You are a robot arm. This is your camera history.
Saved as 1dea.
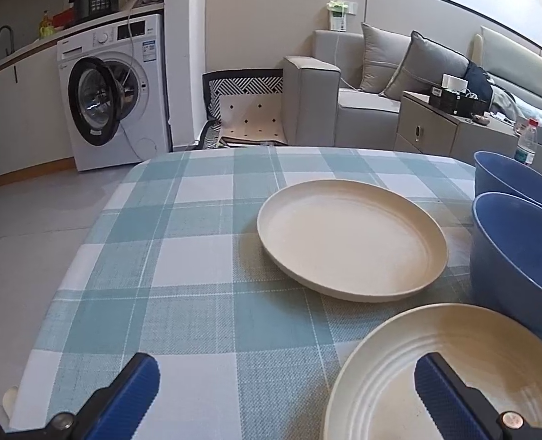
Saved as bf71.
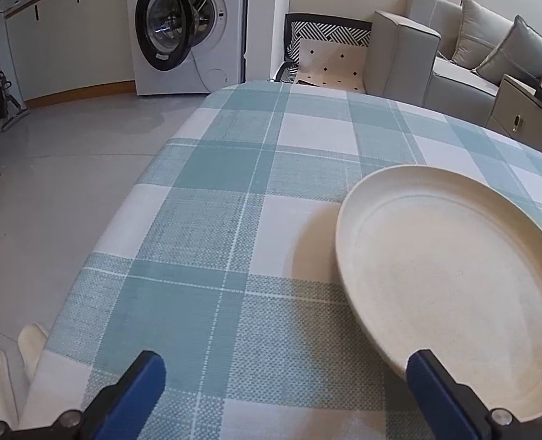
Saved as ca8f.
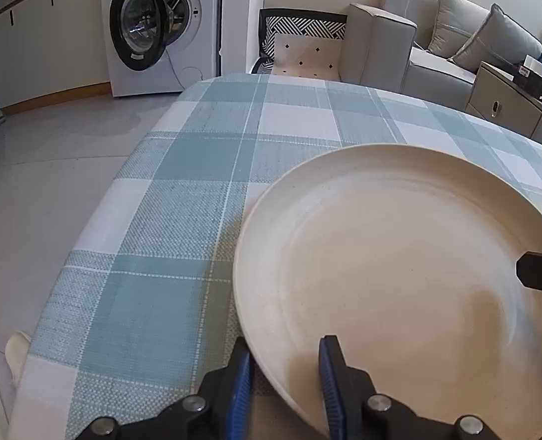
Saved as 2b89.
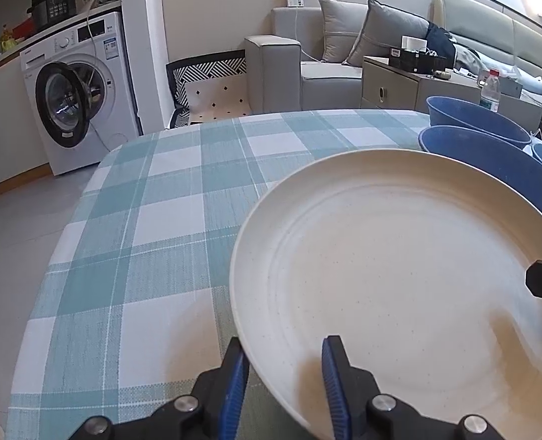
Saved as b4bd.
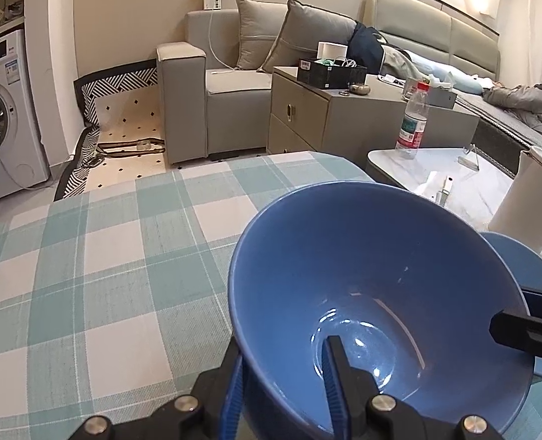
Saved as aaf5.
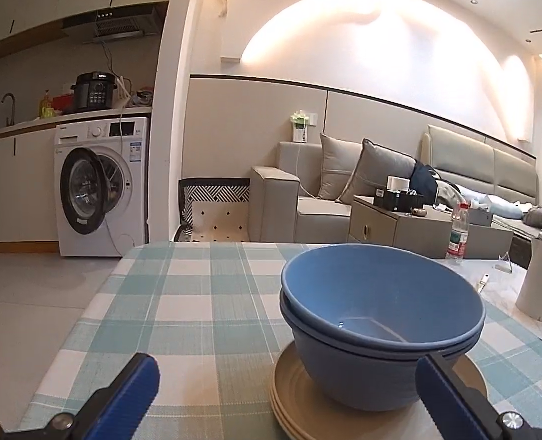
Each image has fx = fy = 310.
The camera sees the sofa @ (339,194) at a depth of 6.8 ft.
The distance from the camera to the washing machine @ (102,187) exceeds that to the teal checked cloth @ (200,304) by 3.2 ft.
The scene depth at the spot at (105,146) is 5.0 ft.
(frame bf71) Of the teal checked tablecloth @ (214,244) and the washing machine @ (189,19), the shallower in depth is the teal checked tablecloth.
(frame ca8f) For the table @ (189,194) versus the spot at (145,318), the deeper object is the table @ (189,194).
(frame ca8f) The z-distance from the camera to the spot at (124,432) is 0.2 ft.
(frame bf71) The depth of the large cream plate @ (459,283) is 0.6 ft.
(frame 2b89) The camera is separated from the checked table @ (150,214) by 1.1 ft.
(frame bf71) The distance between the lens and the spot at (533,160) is 1.1 ft.
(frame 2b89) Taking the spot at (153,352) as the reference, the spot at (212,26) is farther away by 5.1 ft.
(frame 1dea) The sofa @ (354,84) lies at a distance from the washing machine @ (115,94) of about 4.7 ft.
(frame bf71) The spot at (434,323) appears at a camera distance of 0.5 ft.
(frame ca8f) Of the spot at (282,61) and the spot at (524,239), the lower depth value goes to the spot at (524,239).
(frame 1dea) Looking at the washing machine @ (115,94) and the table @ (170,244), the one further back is the washing machine.
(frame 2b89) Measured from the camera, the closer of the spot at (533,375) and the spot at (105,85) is the spot at (533,375).
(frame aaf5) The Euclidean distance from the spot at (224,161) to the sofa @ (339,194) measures 2.9 ft.
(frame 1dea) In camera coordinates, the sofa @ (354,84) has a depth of 6.0 ft.
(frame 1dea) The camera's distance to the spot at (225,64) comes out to 6.2 ft.
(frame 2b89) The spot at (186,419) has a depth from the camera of 0.2 ft.
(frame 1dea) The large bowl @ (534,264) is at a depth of 0.8 ft.
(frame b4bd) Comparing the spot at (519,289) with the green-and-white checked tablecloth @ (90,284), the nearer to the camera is the spot at (519,289).
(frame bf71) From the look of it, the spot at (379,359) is 0.4 ft from the camera.
